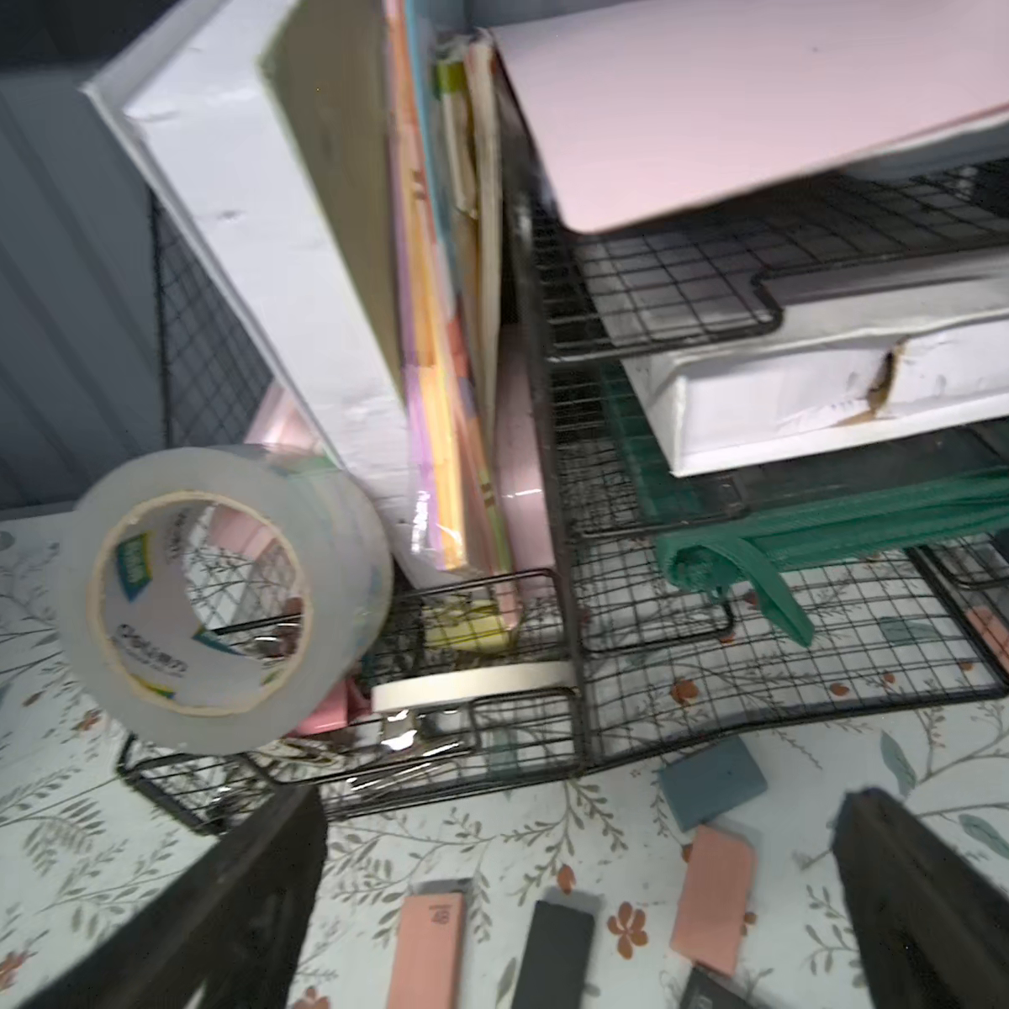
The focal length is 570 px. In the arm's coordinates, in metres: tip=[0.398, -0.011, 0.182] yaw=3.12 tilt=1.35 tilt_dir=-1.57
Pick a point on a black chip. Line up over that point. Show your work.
Black chip: pixel (555, 953)
Going straight down, the gripper lands: below the image
Gap right in the image ~ -0.027 m
Gap up in the image ~ 0.023 m
Image right, in the arm's axes = (cos(yaw), sin(yaw)) = (cos(3.12), sin(3.12)) = (-1.000, 0.022)
Image up, in the arm's axes = (-sin(yaw), cos(yaw)) = (-0.022, -1.000)
Move = gap right * image right + gap up * image up = -0.027 * (-1.000, 0.022) + 0.023 * (-0.022, -1.000) = (0.026, -0.024) m
Target = tip + move = (0.398, -0.011) + (0.026, -0.024) = (0.424, -0.035) m
Length of the move = sqrt(0.026**2 + (-0.024)**2) = 0.035 m
Lined up already (within 0.02 m)? 0.035 >= 0.02, so no
